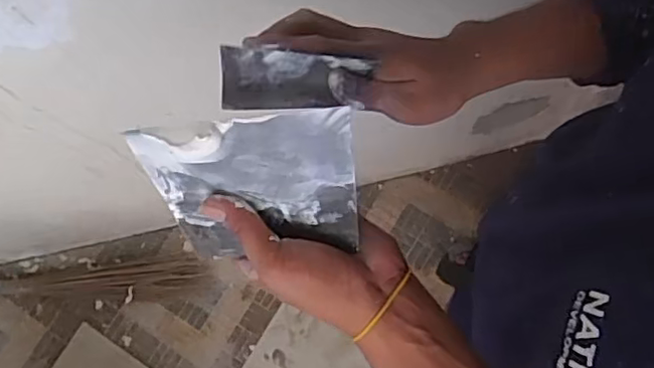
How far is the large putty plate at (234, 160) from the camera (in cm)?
37.7
